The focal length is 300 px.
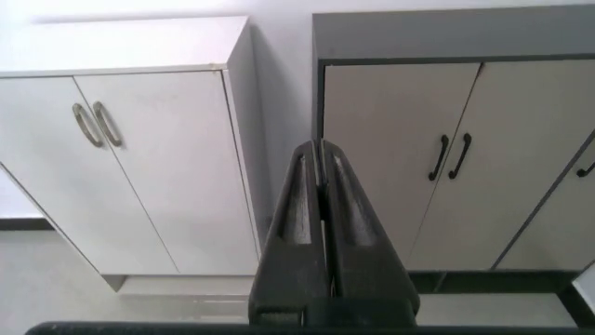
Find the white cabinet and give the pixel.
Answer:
(139,159)

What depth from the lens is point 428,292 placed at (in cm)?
114.6

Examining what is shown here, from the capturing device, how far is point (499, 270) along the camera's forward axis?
1.063 meters
